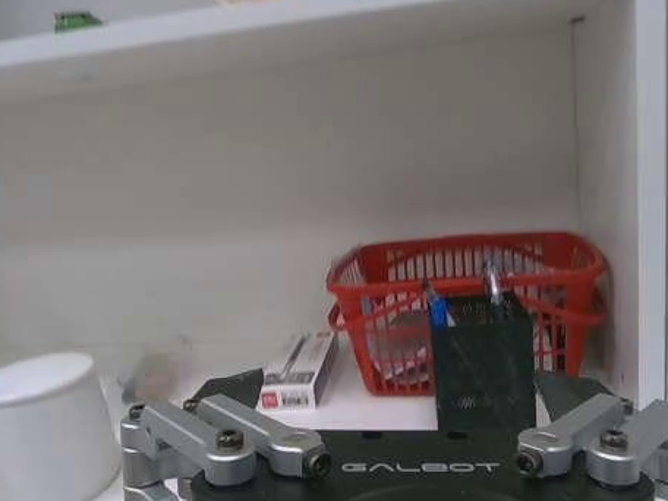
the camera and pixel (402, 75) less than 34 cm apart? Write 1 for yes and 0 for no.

0

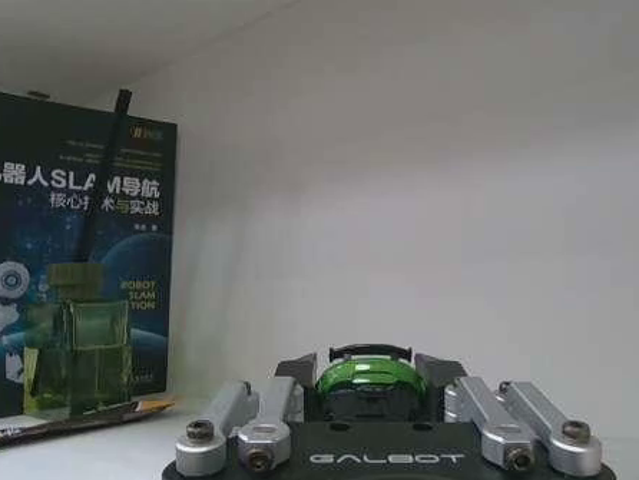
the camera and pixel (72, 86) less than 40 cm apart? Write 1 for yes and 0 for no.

0

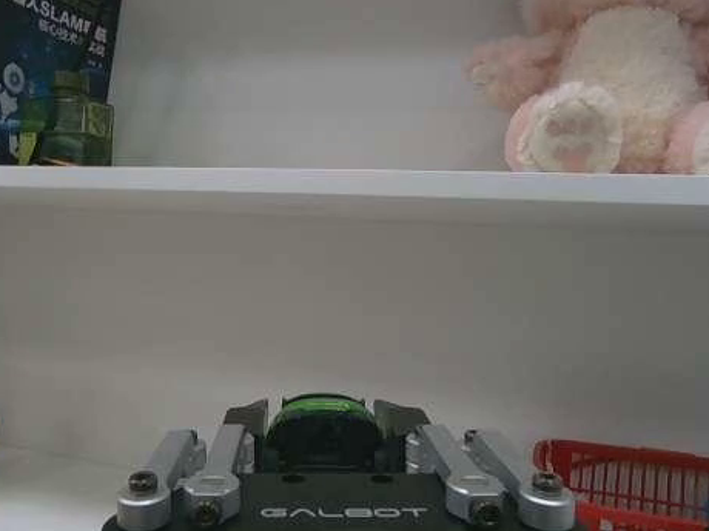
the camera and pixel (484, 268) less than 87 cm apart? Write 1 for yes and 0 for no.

1

